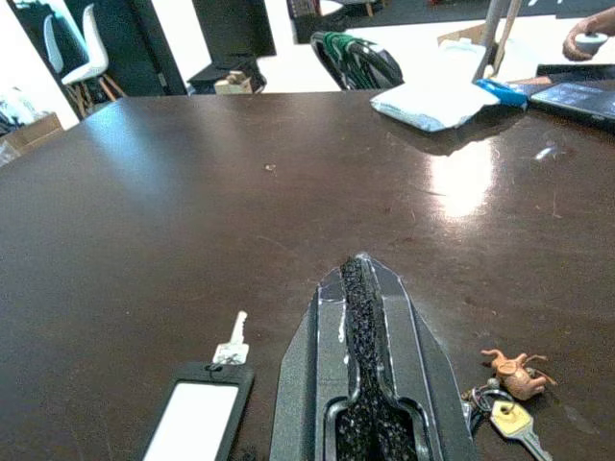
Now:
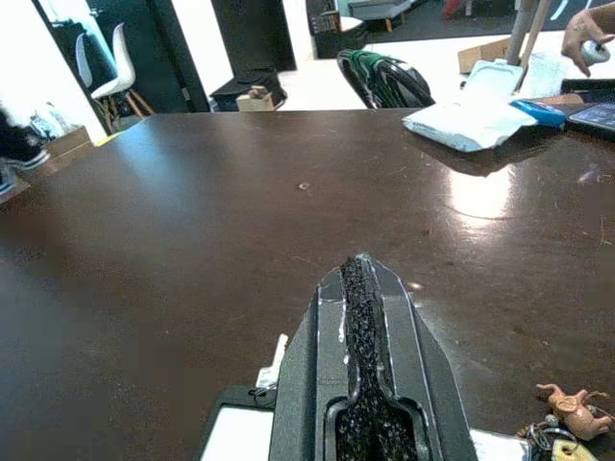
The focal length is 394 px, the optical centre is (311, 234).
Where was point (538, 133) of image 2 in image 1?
[500, 112]
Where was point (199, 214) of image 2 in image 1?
[165, 197]
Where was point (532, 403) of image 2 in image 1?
[478, 369]
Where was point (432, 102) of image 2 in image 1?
[401, 82]
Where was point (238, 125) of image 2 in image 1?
[210, 107]
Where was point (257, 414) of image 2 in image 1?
[213, 388]
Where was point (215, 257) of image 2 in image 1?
[179, 239]
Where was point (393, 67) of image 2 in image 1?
[365, 49]
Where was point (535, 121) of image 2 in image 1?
[497, 100]
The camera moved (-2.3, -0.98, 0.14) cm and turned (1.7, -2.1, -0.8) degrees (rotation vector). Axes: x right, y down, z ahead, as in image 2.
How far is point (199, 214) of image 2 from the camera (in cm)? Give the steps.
Same point in image 1: (165, 197)
Lens distortion: small
Without the rotation = (165, 197) rotated by (-1.7, 2.1, 0.8) degrees = (182, 207)
Disparity in x = 182 - 199 = -17 px
Pixels from centre = 182 - 311 = -129 px
Depth = (focal length × move right - pixels from centre × move ahead) / disparity = (394 × (-2.3) - (-129) × 0.14) / (-17) = (-906.2 - (-18.06)) / (-17) = -888.14 / (-17) = 52.2 cm
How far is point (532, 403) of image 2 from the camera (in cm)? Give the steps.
Same point in image 1: (478, 369)
Lens distortion: small
Without the rotation = (478, 369) rotated by (-1.7, 2.1, 0.8) degrees = (495, 387)
Disparity in x = 495 - 532 = -37 px
Pixels from centre = 495 - 311 = 184 px
Depth = (focal length × move right - pixels from centre × move ahead) / disparity = (394 × (-2.3) - 184 × 0.14) / (-37) = (-906.2 - 25.76) / (-37) = -931.96 / (-37) = 25.2 cm
